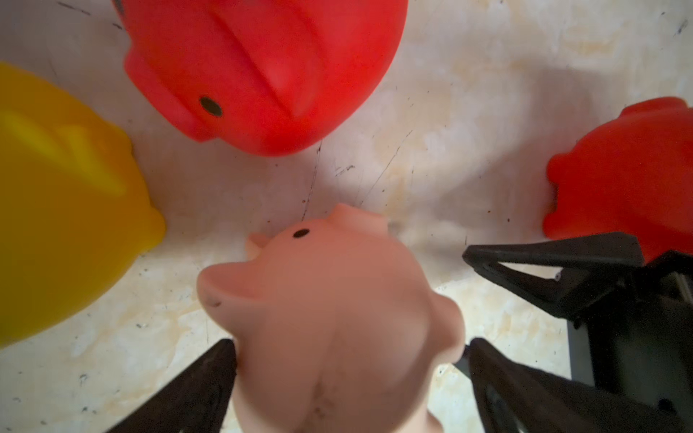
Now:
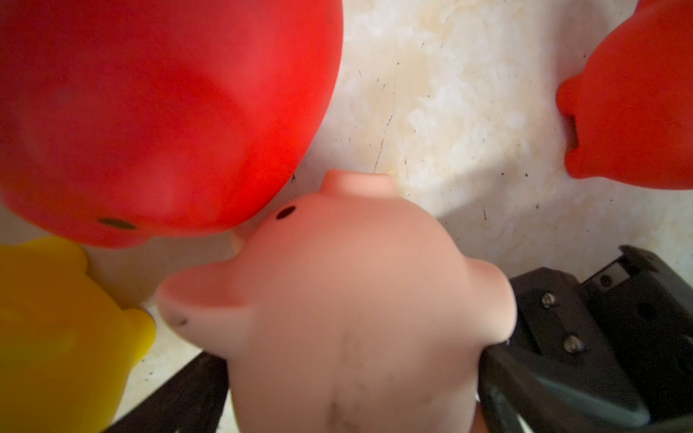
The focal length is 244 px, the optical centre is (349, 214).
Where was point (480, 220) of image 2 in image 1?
[461, 244]
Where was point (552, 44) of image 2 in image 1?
[552, 122]
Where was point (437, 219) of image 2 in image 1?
[426, 229]
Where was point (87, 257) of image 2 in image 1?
[132, 151]
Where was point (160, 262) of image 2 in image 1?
[189, 177]
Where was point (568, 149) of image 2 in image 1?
[548, 211]
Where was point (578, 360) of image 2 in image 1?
moved
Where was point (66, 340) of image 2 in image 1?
[124, 190]
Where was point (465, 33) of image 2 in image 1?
[486, 88]
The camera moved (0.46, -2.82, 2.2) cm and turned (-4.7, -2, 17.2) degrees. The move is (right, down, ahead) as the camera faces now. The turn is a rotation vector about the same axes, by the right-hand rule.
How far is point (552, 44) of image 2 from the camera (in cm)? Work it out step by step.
Same point in image 1: (552, 122)
Lens distortion: small, but non-square pixels can throw off triangulation
Estimated depth ≈ 19.0 cm
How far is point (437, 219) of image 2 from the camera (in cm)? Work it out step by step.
Same point in image 1: (426, 229)
Lens distortion: small
Without the rotation = (426, 229) rotated by (4.7, 2, -17.2) degrees = (434, 184)
Shift in y = 184 - 219 = -35 px
Pixels from centre = 184 - 214 = -30 px
Depth = (focal length * move down - pixels from centre * move ahead) / shift = (244 * (-2.82) - (-30) * 2.2) / (-35) = (-688.08 - (-66)) / (-35) = -622.08 / (-35) = 17.8 cm
